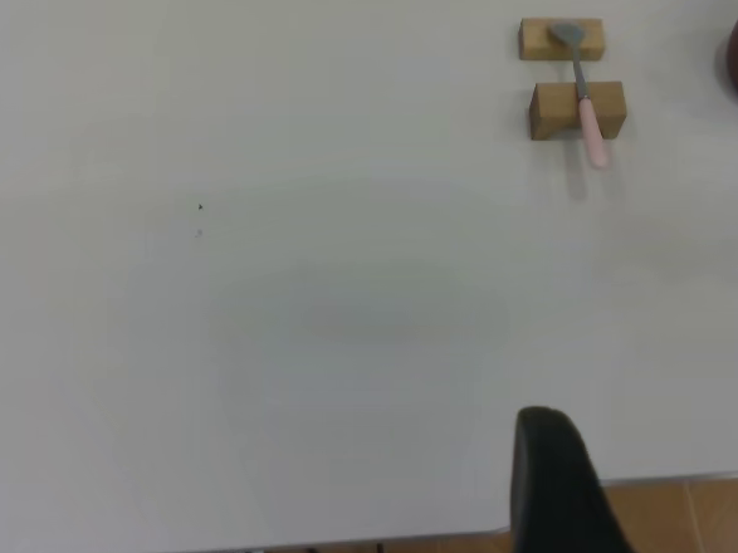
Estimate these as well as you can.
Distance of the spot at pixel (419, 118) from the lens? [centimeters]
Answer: 57.9
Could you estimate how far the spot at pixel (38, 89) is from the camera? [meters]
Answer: 0.599
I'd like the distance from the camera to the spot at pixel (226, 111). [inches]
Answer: 23.1
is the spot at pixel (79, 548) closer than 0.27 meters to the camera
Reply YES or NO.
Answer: NO
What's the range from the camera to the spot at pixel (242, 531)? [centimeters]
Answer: 45.2
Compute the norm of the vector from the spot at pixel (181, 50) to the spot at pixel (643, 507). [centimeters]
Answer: 110.5
